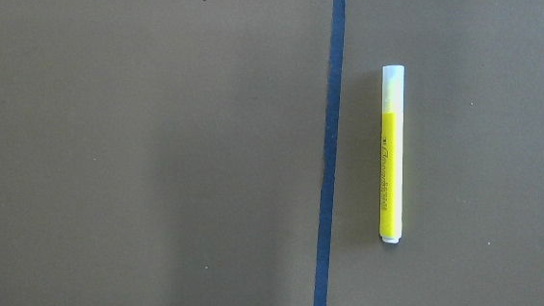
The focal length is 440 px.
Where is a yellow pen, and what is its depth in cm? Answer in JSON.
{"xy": [391, 180], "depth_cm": 33.2}
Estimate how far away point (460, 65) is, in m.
0.337
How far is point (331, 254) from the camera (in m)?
0.349
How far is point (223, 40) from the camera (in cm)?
36.4
